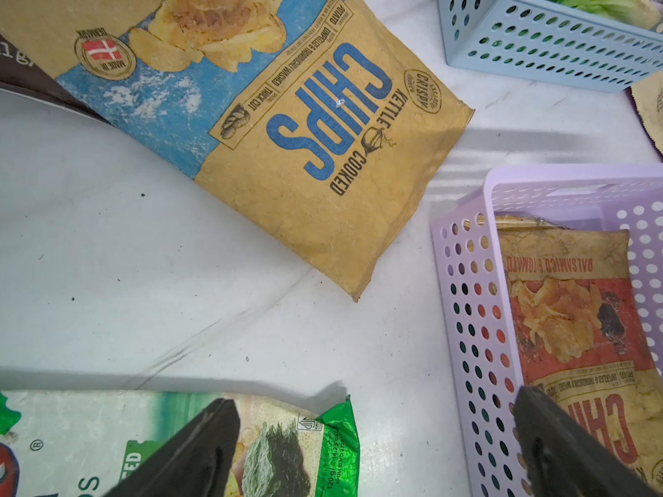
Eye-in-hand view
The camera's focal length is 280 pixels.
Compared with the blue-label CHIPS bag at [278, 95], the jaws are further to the right in the image.
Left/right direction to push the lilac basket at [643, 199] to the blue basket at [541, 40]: left.
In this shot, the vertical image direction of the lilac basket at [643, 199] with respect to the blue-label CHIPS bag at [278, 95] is down.
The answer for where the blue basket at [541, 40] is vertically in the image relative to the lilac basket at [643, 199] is up.
